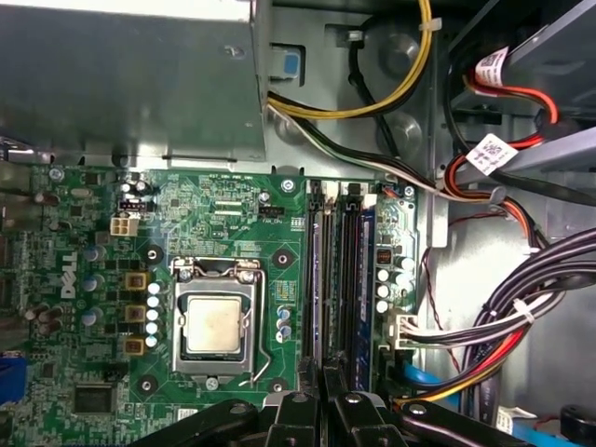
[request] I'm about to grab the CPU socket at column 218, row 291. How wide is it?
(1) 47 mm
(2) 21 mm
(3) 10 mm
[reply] (1)
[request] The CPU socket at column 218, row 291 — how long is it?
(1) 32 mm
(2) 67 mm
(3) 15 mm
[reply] (2)
